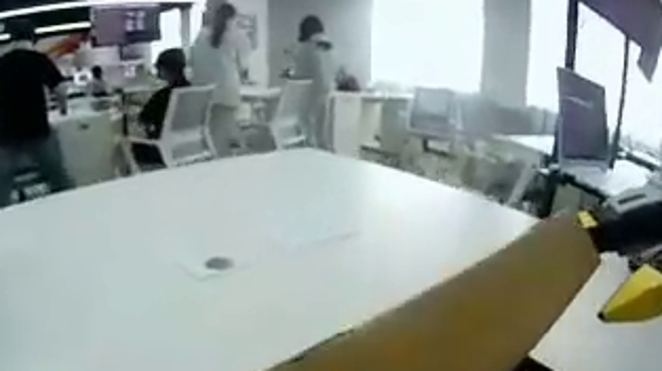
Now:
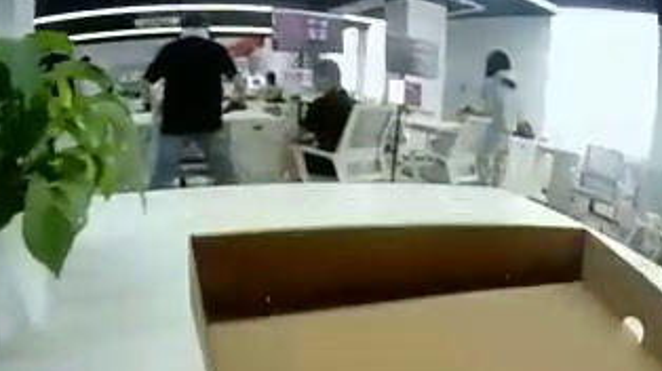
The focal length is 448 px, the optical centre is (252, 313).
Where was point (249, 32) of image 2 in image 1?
[73, 28]
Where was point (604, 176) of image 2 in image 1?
[435, 115]
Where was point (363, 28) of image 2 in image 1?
[185, 8]
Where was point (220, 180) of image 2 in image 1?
[54, 185]
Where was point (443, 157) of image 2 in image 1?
[267, 123]
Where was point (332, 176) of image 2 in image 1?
[159, 162]
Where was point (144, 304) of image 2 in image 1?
out of view
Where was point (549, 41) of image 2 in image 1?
out of view
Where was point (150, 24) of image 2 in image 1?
out of view
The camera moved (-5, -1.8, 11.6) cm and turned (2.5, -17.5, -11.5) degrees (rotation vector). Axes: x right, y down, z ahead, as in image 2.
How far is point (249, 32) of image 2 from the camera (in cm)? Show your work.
Match in image 1: (73, 28)
Lens distortion: too large to triangulate
Estimated depth ≈ 544.2 cm
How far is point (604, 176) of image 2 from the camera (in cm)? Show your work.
Match in image 1: (435, 115)
Lens distortion: too large to triangulate
Estimated depth ≈ 338.4 cm
